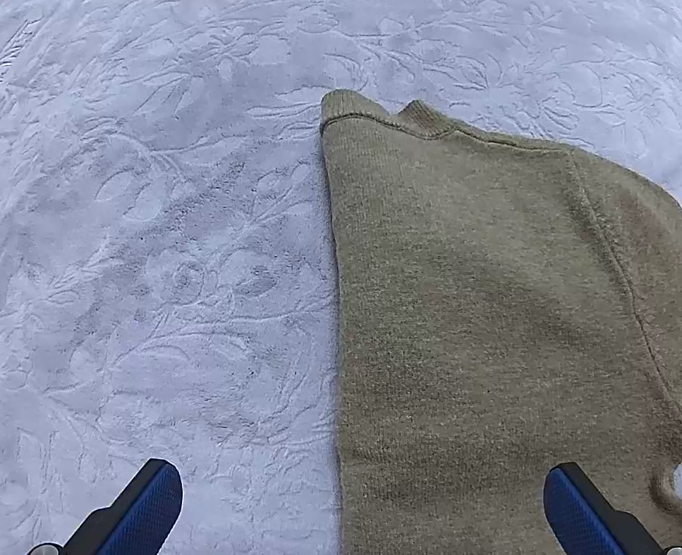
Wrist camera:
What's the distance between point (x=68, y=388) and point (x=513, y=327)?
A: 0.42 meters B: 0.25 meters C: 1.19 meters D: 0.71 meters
B
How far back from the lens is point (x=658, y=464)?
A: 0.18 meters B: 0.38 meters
A
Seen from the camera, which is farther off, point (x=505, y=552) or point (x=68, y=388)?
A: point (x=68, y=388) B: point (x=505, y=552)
A
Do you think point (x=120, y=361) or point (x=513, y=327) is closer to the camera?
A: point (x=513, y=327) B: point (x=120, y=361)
A
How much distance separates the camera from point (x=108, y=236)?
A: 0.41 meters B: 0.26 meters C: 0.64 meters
B
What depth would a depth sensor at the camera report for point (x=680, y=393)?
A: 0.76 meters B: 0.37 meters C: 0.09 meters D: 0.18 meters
D
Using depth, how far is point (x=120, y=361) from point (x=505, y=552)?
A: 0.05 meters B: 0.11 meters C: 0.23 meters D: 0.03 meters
C
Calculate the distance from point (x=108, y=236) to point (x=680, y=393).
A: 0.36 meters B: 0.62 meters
A
